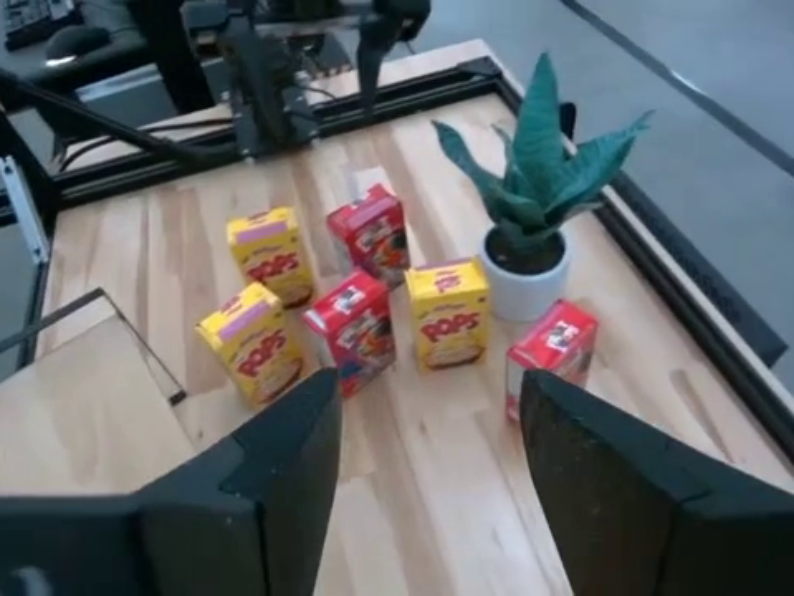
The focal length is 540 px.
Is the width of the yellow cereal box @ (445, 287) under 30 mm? No
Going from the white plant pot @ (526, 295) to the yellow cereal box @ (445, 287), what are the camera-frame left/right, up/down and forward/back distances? 96 mm left, 7 mm up and 82 mm back
